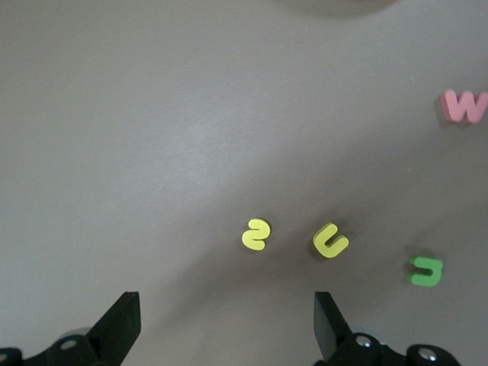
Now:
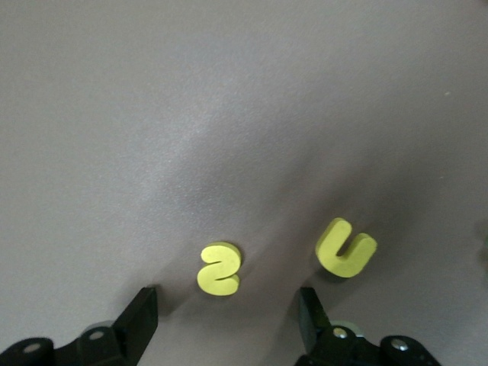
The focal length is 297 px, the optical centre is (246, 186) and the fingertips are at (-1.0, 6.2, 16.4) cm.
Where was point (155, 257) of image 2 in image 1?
[220, 218]
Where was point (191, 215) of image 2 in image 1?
[247, 198]
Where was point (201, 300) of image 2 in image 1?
[239, 251]
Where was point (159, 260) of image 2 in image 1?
[222, 221]
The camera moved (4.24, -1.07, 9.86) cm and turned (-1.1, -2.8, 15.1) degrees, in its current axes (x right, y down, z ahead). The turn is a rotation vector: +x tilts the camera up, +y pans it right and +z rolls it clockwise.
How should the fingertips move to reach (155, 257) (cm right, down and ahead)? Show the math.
Match in image 1: (220, 218)
Lens distortion: small
Corrected for the turn = (220, 218) rotated by (1.1, 2.8, -15.1) degrees = (243, 216)
Disparity in x = 243 - 155 = 88 px
Pixels from centre = 243 - 246 = -3 px
Depth = (focal length * move right - pixels from centre * move ahead) / disparity = (297 * 4.24 - (-3) * 9.86) / 88 = (1259.28 - (-29.58)) / 88 = 1288.86 / 88 = 14.6 cm
Right of the camera = (x - centre x) * depth / focal length = (155 - 246) * 14.6 / 297 = -4.5 cm
Down from the camera = (y - centre y) * depth / focal length = (257 - 186) * 14.6 / 297 = 3.5 cm
From the fingertips = (right, down, depth) - fingertips = (-4.5, 3.5, 14.6) - (-1.0, 6.2, 16.4) = (-3.5, -2.7, -1.8) cm
Would closing now pinch that exact spot? no
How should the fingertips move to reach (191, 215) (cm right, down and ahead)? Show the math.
Match in image 1: (247, 198)
Lens distortion: small
Corrected for the turn = (247, 198) rotated by (1.1, 2.8, -15.1) degrees = (264, 190)
Disparity in x = 264 - 191 = 73 px
Pixels from centre = 264 - 246 = 18 px
Depth = (focal length * move right - pixels from centre * move ahead) / disparity = (297 * 4.24 - 18 * 9.86) / 73 = (1259.28 - 177.48) / 73 = 1081.8 / 73 = 14.8 cm
Right of the camera = (x - centre x) * depth / focal length = (191 - 246) * 14.8 / 297 = -2.7 cm
Down from the camera = (y - centre y) * depth / focal length = (215 - 186) * 14.8 / 297 = 1.4 cm
From the fingertips = (right, down, depth) - fingertips = (-2.7, 1.4, 14.8) - (-1.0, 6.2, 16.4) = (-1.7, -4.8, -1.6) cm
Would closing now pinch that exact spot? no
